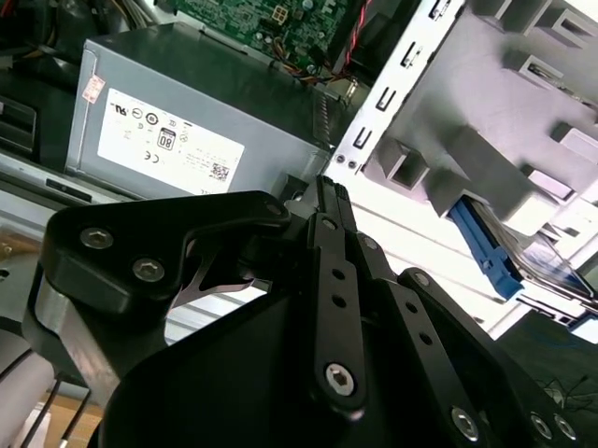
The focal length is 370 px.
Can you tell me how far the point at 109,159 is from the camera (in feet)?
0.708

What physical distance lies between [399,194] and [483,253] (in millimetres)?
124

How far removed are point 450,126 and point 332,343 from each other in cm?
33.3

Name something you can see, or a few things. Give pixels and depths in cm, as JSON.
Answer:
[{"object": "grey power-supply box", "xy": [188, 122], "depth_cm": 20.3}]

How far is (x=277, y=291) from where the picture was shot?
9.3 cm

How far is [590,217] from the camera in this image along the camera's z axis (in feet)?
1.326

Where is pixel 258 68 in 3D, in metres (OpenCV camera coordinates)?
(-0.033, -0.126, 0.302)

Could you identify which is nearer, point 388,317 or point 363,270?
point 388,317

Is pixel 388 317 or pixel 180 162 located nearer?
pixel 388 317

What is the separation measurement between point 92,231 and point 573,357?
217.7 cm

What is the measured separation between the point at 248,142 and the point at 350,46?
0.241ft

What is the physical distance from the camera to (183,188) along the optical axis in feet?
0.735

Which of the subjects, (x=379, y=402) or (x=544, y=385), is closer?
(x=379, y=402)

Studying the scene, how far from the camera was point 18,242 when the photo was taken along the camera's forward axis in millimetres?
441

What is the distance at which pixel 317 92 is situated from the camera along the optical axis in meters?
0.321

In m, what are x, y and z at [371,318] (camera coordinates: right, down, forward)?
(0.019, 0.026, 0.097)

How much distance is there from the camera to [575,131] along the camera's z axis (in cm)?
33.4

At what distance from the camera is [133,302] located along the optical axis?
69 millimetres
